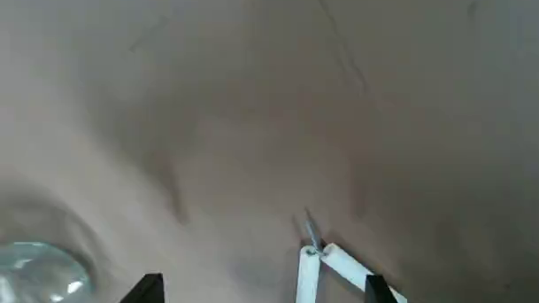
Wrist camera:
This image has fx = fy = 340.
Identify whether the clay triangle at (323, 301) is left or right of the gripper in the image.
right
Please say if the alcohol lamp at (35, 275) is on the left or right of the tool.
left
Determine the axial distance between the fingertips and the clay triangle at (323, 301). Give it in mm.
35 mm
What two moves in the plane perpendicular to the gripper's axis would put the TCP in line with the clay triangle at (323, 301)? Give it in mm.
right 30 mm, then down 29 mm
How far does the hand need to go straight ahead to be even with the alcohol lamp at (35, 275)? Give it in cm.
3.0 cm
